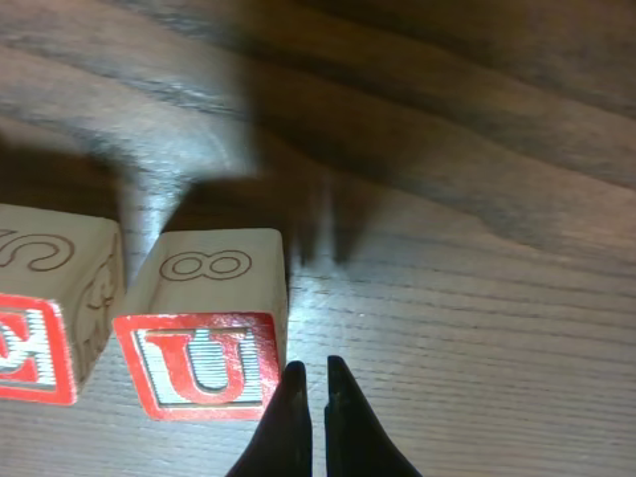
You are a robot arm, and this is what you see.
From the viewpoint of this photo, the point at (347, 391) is 76 millimetres away.
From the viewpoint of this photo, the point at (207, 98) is 87 millimetres away.
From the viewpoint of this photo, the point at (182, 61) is 83 millimetres away.
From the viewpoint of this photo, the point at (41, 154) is 91 millimetres away.
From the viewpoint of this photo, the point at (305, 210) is 101 millimetres away.
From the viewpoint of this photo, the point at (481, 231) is 105 millimetres away.
